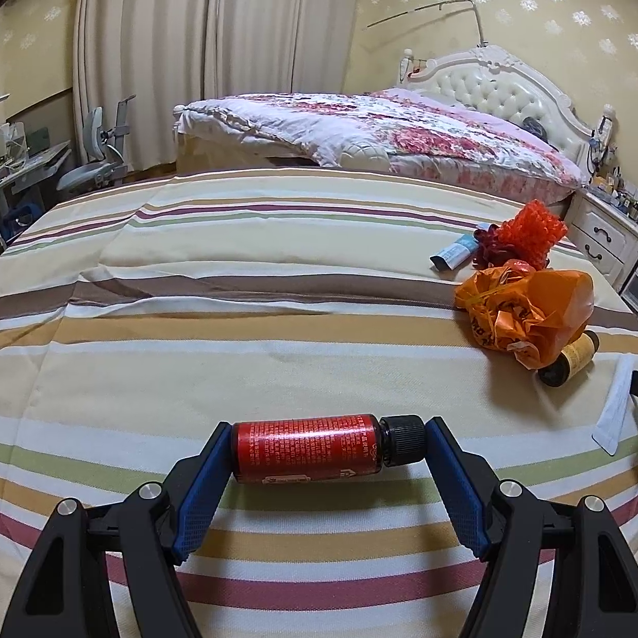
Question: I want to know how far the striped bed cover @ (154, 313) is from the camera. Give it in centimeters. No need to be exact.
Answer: Maybe 17cm.

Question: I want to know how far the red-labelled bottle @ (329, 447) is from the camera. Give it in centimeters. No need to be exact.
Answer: Maybe 10cm.

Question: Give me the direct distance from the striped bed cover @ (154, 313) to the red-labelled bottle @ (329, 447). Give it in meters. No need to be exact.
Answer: 0.14m or so.

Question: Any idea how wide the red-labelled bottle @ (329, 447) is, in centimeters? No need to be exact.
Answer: 2cm, roughly.

